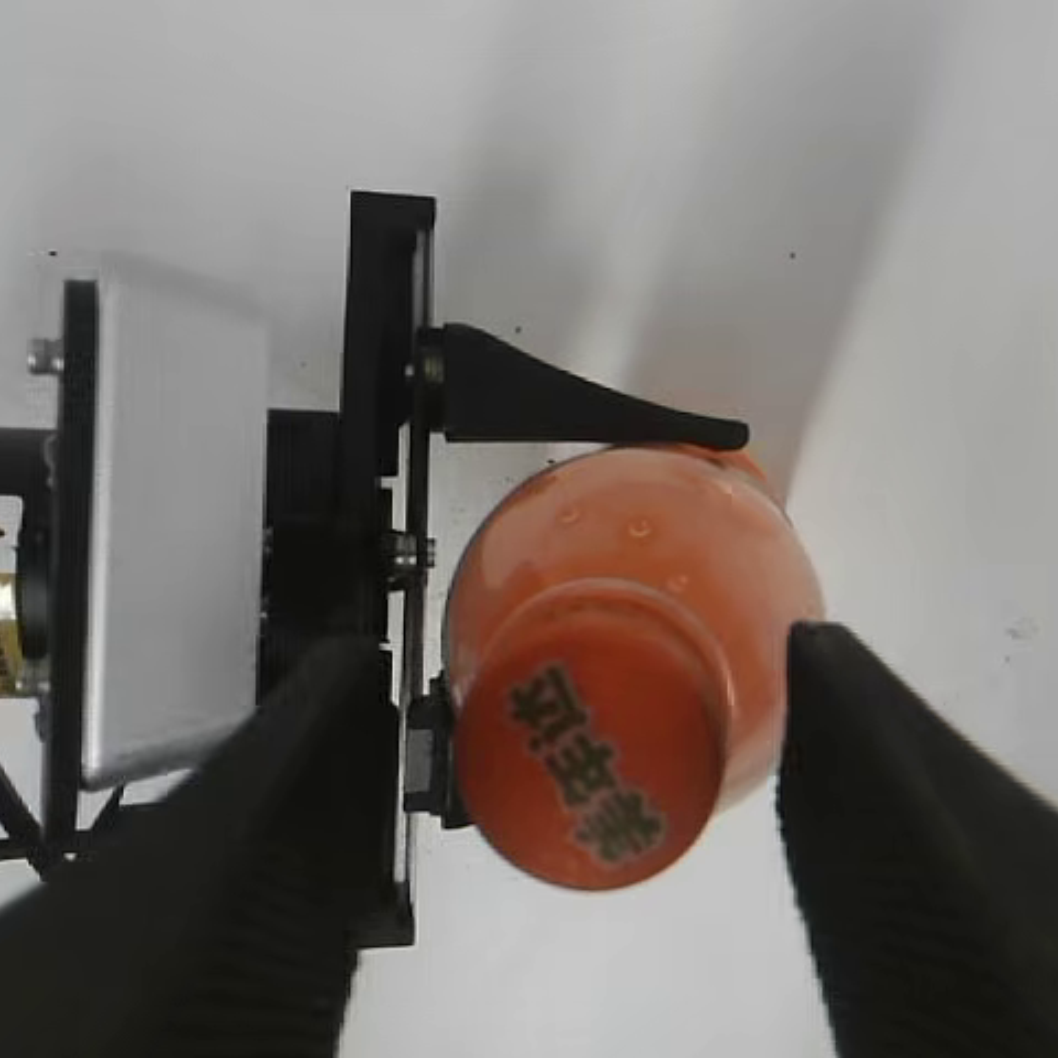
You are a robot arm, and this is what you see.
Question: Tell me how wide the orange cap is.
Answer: 2.9 centimeters

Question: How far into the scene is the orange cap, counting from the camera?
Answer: 11.6 centimeters

